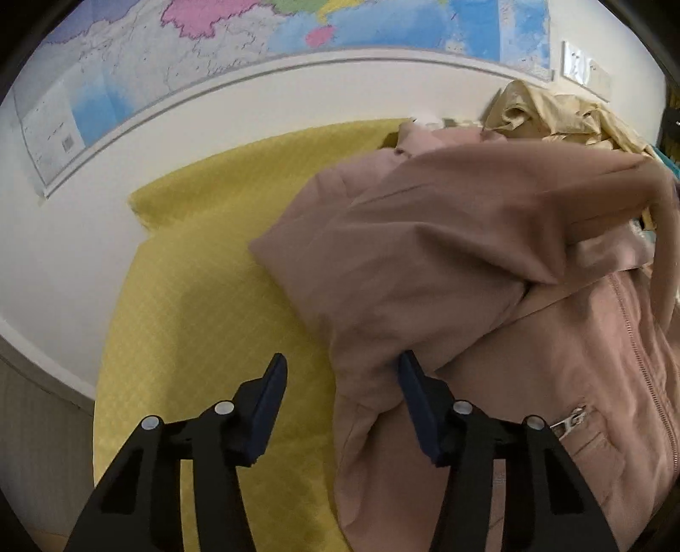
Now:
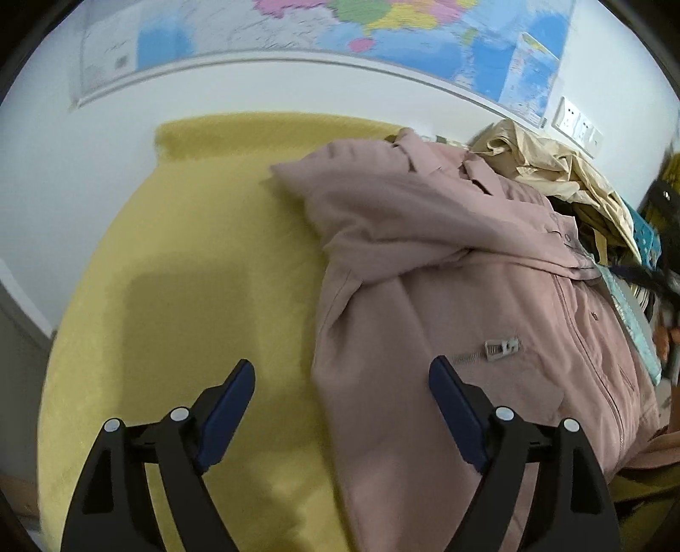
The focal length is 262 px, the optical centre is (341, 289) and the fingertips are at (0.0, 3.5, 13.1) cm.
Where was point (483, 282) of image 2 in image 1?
[542, 335]
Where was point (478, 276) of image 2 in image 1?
[536, 328]
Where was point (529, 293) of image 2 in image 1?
[592, 324]
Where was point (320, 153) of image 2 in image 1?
[306, 200]
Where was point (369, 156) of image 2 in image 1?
[369, 180]
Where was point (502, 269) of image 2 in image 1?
[562, 306]
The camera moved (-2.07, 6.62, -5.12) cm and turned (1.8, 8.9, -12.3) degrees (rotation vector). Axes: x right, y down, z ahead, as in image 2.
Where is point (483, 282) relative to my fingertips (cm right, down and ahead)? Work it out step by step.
Same point in image 1: (542, 335)
Lens distortion: too large to triangulate
Depth ≈ 20.1 cm
Right of the camera ≈ 12.2 cm
Down from the camera ≈ -0.6 cm
Offset = (right, down, depth) − fingertips = (12.2, -0.6, 20.1) − (0.0, 3.5, 13.1) = (12.2, -4.1, 7.0) cm
Between the fingers? no
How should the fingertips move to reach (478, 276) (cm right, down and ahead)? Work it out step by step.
Same point in image 1: (536, 328)
Lens distortion: too large to triangulate
Depth ≈ 20.4 cm
Right of the camera ≈ 11.9 cm
Down from the camera ≈ -1.2 cm
Offset = (right, down, depth) − fingertips = (11.9, -1.2, 20.4) − (0.0, 3.5, 13.1) = (11.9, -4.7, 7.3) cm
Between the fingers? no
